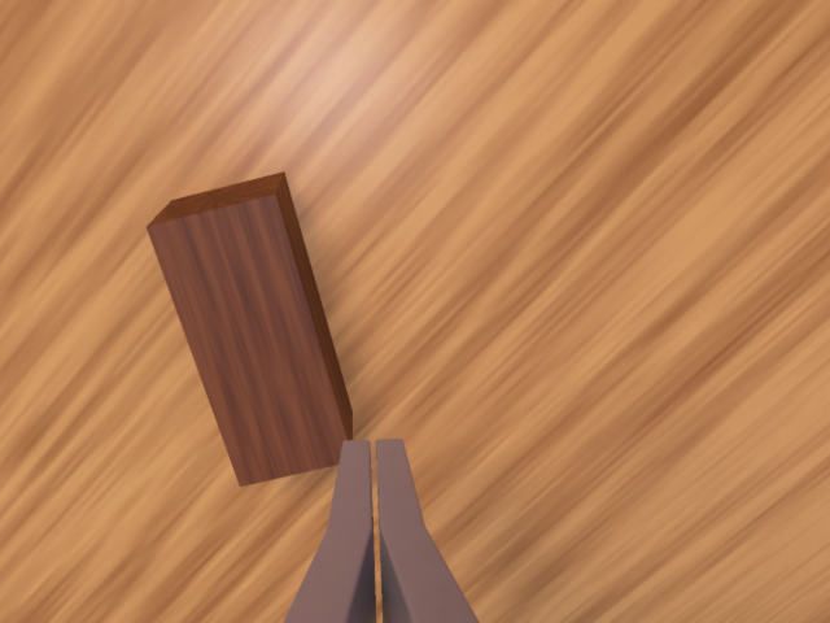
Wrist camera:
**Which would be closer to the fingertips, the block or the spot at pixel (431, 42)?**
block

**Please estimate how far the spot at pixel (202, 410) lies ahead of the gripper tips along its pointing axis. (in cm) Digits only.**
6.6

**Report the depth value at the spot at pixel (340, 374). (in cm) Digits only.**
19.9

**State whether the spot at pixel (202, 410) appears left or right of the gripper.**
left

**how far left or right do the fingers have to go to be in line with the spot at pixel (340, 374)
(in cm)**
left 0.8

